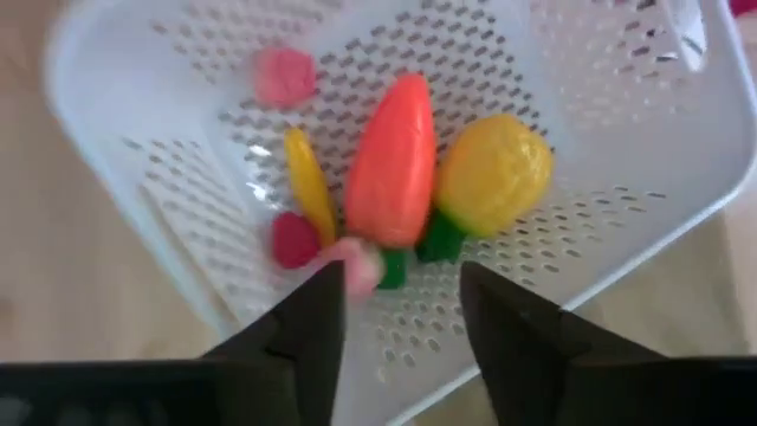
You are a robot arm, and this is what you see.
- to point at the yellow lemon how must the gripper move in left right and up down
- 4 cm to the right, then 1 cm up
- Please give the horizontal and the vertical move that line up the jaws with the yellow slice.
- 4 cm to the left, then 0 cm up
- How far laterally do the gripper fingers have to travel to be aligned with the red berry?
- 5 cm to the left
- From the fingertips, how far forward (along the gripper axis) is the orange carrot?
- roughly 6 cm
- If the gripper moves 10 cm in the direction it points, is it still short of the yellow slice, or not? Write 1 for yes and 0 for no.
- 0
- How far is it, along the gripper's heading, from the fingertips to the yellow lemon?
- roughly 6 cm
